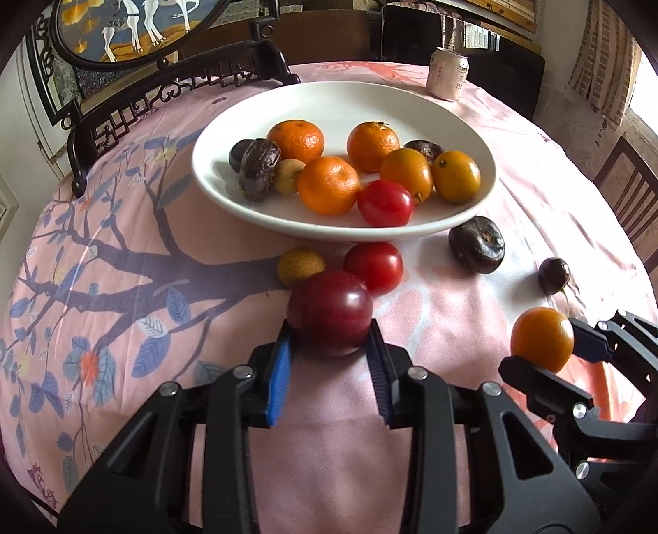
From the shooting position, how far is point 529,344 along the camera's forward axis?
82mm

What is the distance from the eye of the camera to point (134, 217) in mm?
180

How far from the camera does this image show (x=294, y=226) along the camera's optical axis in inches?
4.62

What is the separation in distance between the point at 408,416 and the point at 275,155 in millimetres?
150

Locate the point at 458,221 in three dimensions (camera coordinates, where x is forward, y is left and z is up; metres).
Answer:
(0.122, -0.069, 0.021)

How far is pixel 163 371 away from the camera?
0.112m

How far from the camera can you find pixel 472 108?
30.9 cm

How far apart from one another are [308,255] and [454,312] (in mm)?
91

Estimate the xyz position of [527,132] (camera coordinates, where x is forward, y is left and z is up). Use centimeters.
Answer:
(26.9, -31.6, 20.6)

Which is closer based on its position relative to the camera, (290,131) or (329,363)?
(329,363)

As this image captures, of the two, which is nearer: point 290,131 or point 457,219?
point 457,219

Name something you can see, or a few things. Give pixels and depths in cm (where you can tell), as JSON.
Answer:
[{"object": "white plate", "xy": [231, 135], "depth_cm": 20.6}, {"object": "pink floral tablecloth", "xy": [124, 287], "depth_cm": 14.0}, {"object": "dark red plum", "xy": [329, 309], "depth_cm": 10.1}, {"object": "dark passion fruit", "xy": [476, 249], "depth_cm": 13.4}, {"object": "dark cherry", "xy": [553, 273]}, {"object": "wooden chair", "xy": [633, 193]}]

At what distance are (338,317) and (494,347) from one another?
0.101 metres

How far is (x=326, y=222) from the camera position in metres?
0.152

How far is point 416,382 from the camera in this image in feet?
0.238

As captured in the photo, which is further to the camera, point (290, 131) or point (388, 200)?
point (290, 131)

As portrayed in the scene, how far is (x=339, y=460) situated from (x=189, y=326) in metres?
0.109

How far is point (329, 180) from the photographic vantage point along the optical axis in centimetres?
13.8
